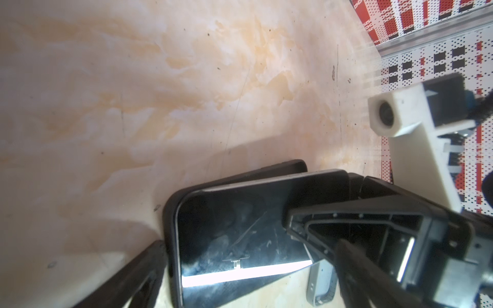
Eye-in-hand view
the phone at (235, 234) approach depth from the fingertips: 0.7 inches
the phone at (235, 234) sideways correction: Left 0.3 inches
